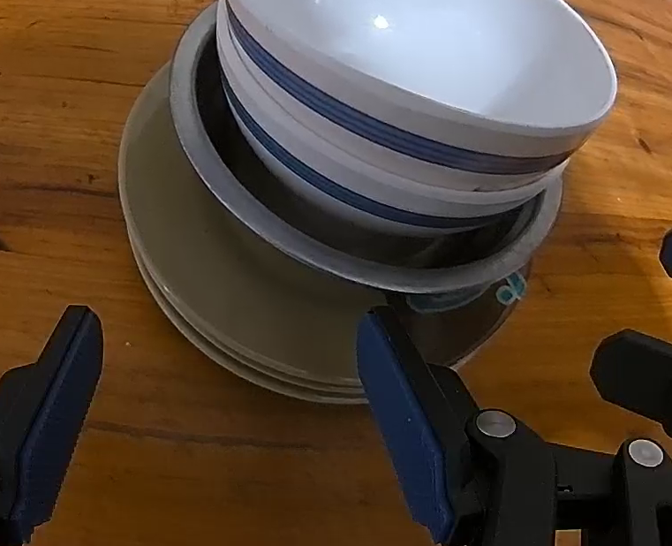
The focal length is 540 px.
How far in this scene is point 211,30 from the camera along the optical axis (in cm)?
15.1

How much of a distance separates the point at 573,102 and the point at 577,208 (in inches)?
5.18

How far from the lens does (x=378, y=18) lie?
16.4cm

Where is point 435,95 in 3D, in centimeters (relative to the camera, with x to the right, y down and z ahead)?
(3.4, -5.7, 17.1)

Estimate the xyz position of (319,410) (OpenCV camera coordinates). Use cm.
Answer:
(-0.4, 4.6, 17.7)

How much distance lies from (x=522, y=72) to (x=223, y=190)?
0.104 meters

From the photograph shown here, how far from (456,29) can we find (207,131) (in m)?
0.094

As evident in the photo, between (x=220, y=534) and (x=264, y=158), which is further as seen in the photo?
(x=220, y=534)

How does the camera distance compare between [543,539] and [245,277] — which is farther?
[245,277]

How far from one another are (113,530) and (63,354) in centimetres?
7.9

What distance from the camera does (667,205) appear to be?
0.931 ft

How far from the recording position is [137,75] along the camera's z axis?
21.8 cm

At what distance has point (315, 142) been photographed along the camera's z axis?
0.113 m

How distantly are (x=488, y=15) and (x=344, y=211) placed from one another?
0.094 metres

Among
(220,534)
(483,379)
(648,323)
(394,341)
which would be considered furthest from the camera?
(648,323)

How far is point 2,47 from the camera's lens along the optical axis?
0.203 m

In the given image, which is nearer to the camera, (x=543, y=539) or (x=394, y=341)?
(x=543, y=539)

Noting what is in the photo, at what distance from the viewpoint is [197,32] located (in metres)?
0.149

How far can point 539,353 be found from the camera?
0.693 ft

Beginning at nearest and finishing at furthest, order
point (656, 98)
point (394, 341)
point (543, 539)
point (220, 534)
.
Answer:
point (543, 539) → point (394, 341) → point (220, 534) → point (656, 98)

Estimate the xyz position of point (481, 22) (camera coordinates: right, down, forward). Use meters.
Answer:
(0.053, -0.081, 0.166)

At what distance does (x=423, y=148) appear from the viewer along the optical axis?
0.349 ft

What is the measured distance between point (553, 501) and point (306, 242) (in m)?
0.081
